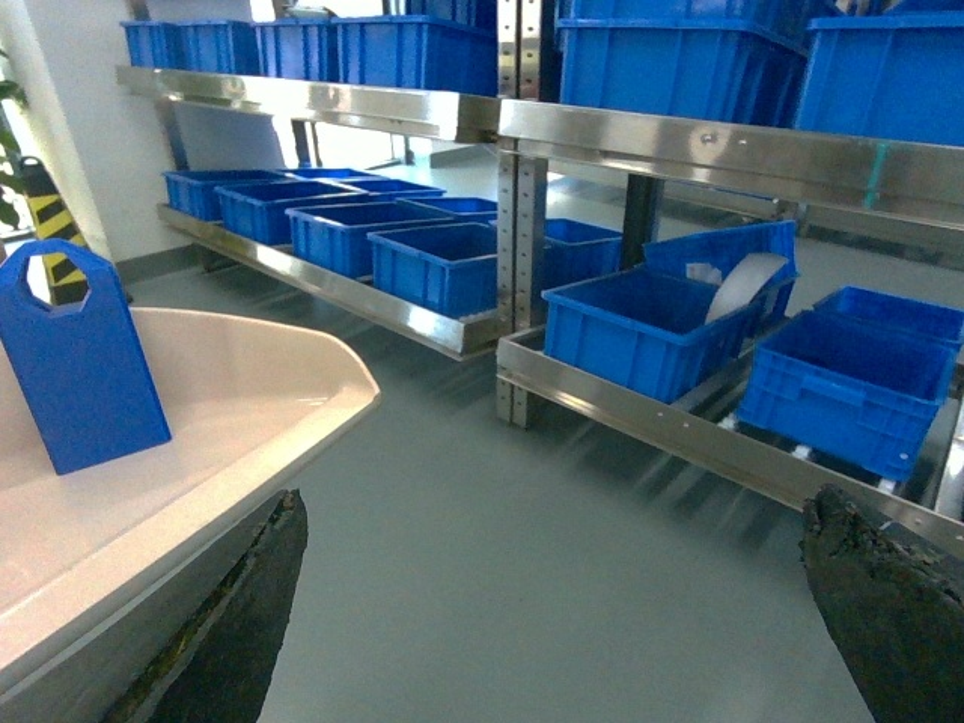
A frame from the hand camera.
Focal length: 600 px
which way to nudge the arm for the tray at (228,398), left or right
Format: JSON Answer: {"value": "left"}
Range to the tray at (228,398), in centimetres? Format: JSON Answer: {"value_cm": 30.3}
